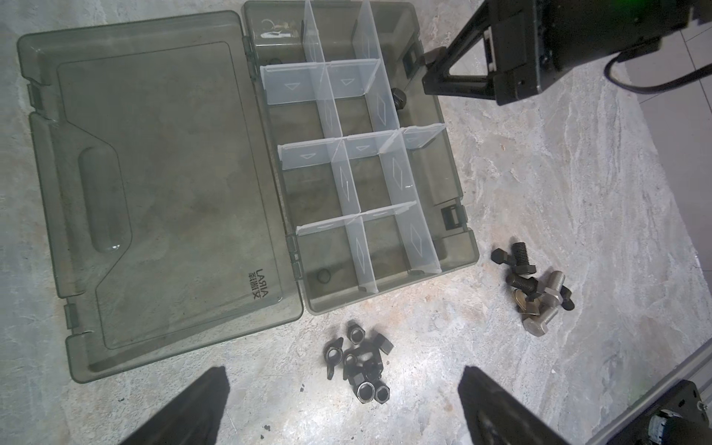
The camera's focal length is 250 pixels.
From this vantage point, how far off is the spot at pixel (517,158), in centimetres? About 37.6 cm from the camera.
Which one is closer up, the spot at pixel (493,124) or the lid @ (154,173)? the lid @ (154,173)
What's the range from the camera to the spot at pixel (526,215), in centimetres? The depth is 36.8 cm.
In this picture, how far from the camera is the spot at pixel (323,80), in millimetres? Approximately 262 mm.
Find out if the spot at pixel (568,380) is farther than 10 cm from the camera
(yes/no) Yes.
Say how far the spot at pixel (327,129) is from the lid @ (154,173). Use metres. approx 0.183 m
